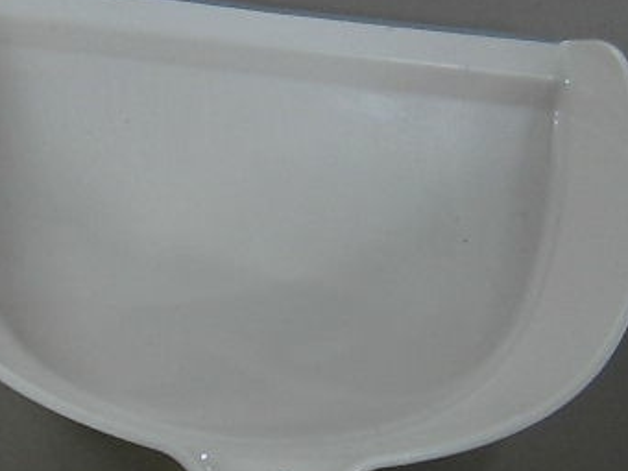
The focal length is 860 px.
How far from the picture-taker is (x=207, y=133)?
301mm

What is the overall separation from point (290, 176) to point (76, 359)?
3.78 inches

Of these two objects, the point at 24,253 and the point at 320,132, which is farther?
the point at 320,132

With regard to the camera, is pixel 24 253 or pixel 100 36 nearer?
pixel 24 253

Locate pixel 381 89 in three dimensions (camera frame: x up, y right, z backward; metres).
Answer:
(0.052, 0.024, -0.323)

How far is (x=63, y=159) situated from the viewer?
287mm

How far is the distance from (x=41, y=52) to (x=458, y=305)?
0.169 metres

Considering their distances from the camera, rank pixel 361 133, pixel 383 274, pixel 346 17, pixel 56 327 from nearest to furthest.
1. pixel 56 327
2. pixel 383 274
3. pixel 361 133
4. pixel 346 17

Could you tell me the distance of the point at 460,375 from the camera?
281 millimetres

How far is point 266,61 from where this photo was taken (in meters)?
0.318

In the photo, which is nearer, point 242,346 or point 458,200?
point 242,346

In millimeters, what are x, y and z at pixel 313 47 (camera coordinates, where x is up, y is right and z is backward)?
(69, -1, -325)

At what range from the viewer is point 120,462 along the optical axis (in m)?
0.276

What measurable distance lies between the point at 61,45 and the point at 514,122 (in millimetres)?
166

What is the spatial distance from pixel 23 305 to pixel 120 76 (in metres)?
0.090

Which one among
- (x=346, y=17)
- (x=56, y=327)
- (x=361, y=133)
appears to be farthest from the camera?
(x=346, y=17)

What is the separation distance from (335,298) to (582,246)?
0.088 meters

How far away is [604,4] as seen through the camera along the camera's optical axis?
1.314 feet

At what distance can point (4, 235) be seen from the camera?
27.4cm

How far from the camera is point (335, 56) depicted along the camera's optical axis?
12.76 inches

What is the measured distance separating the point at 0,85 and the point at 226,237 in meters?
0.096

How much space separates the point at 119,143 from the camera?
0.961ft

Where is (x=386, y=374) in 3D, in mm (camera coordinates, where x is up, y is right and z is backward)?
(-44, 23, -277)
